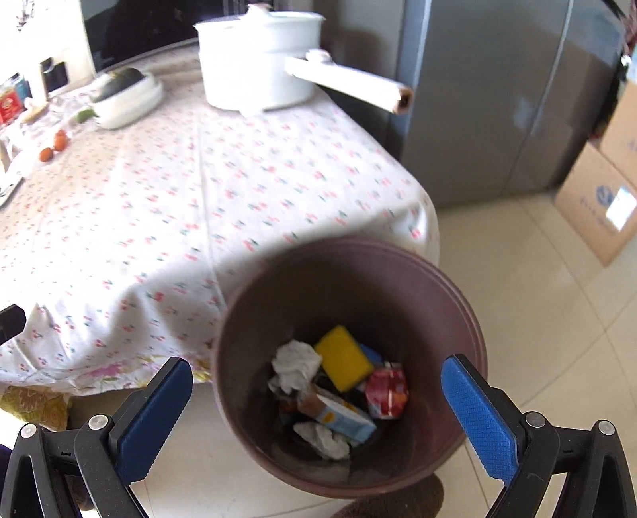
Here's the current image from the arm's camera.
The spot at (338, 157) appears at a camera distance of 346 mm.
The distance between the lens and the spot at (421, 270) is 300 mm.
Comparing the spot at (179, 373) and the spot at (446, 466), the smaller distance from the camera belongs to the spot at (179, 373).
The brown bin near (350, 399) appears at a camera distance of 397 mm.
The camera sees the spot at (266, 232) at a depth of 274 mm.
The spot at (435, 363) is at a depth of 309 mm.
From where the picture was taken, the spot at (319, 344) is about 407 mm away.
